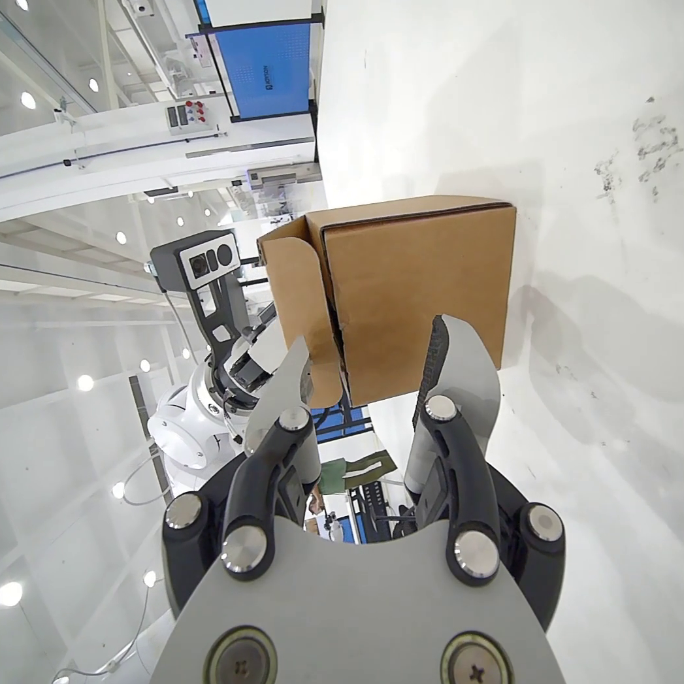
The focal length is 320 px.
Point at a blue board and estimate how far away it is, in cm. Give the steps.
Location: (266, 61)
Edge pixels: (228, 75), (308, 67)
Size in the image = sqrt((308 - 228)**2 + (75 - 67)**2) = 80 px
Real size ~ 61.5 cm
Depth = focal length * real size / size in the image = 320 * 61.5 / 80 = 246.0 cm
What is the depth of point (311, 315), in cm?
12.4
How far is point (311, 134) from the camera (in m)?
2.894
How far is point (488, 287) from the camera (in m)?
0.138
